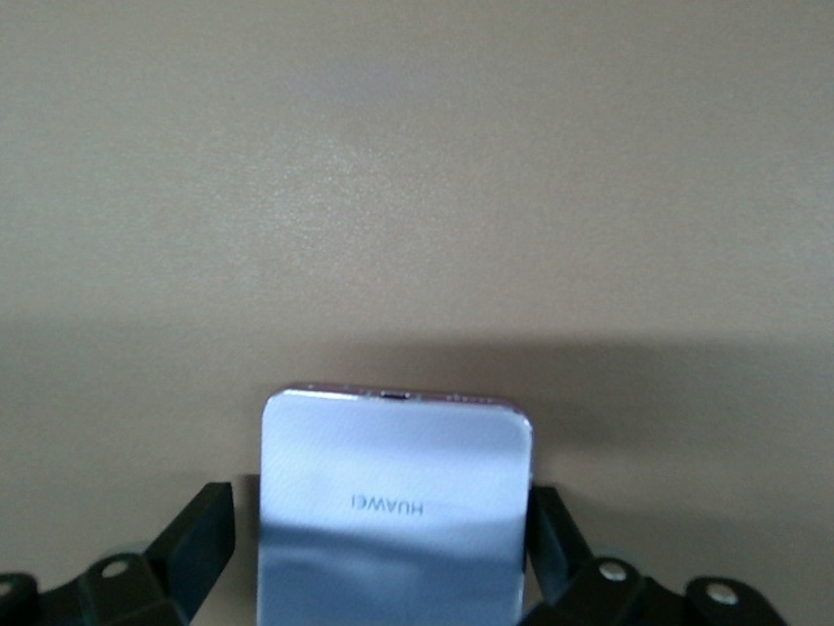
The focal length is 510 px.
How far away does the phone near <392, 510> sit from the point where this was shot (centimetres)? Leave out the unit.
13.6
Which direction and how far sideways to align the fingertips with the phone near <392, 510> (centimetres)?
right 0.3
